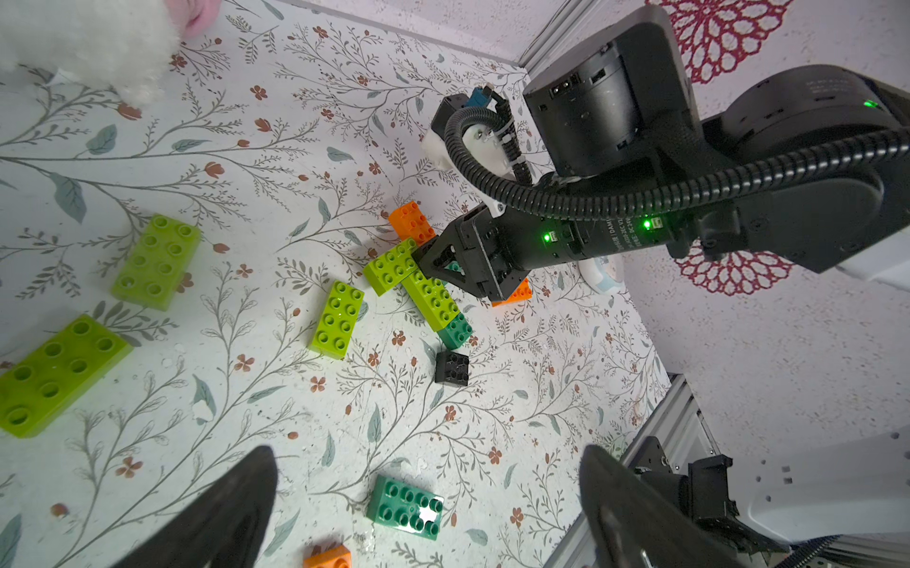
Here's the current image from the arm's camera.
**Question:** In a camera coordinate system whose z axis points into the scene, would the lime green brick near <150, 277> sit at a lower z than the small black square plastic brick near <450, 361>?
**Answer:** yes

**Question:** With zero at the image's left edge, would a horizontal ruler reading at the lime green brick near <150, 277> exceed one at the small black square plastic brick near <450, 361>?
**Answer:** no

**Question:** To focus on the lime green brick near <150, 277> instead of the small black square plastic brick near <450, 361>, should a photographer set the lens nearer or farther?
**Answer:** nearer

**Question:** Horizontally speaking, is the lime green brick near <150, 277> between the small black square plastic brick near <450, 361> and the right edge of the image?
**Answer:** no

